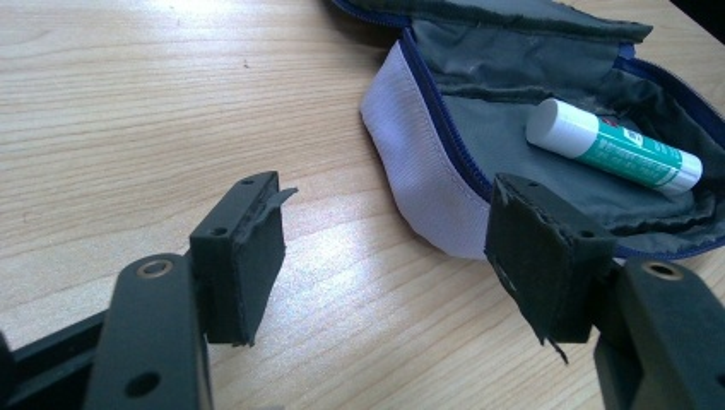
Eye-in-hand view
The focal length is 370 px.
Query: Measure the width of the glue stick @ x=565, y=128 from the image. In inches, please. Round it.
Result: 1 in
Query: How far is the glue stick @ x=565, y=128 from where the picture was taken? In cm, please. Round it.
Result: 19 cm
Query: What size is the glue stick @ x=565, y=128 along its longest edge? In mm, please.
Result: 101 mm
